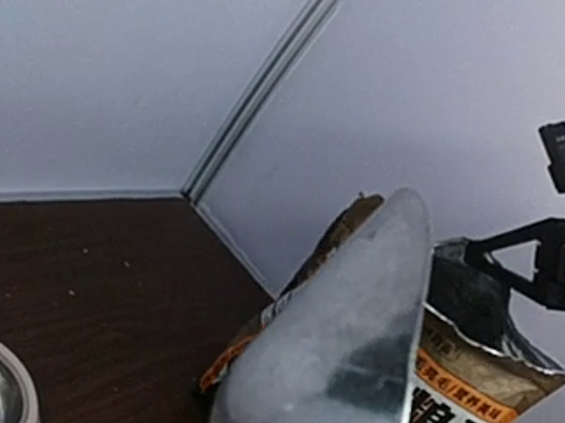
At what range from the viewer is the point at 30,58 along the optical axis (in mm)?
631

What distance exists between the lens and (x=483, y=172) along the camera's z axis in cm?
77.6

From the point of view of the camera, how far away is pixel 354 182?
0.89m

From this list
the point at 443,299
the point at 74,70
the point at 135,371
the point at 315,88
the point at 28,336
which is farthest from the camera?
the point at 315,88

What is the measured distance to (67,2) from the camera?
61.5cm

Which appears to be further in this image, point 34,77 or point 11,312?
point 34,77

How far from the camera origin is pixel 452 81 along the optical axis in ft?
2.63

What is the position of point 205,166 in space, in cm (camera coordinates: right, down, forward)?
(-13.3, -7.7, 101.5)

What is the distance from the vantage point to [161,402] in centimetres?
59.0

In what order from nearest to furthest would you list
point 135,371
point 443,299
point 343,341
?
point 343,341 < point 443,299 < point 135,371

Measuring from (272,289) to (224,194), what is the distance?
21.0 cm

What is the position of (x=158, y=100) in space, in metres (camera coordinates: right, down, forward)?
(-0.180, -0.160, 0.830)

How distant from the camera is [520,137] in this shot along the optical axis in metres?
0.75

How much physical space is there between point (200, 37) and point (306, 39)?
0.663ft

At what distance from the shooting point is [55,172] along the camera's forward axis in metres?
0.78

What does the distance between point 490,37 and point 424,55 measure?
0.10 metres

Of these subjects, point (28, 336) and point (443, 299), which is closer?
point (443, 299)

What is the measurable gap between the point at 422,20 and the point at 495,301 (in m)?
0.53

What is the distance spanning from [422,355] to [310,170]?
1.764ft

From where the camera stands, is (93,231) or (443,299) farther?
(93,231)

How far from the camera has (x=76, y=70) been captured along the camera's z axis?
69.1 cm

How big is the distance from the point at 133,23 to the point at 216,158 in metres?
0.34

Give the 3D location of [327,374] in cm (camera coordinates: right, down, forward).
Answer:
(0.7, 2.7, 9.4)
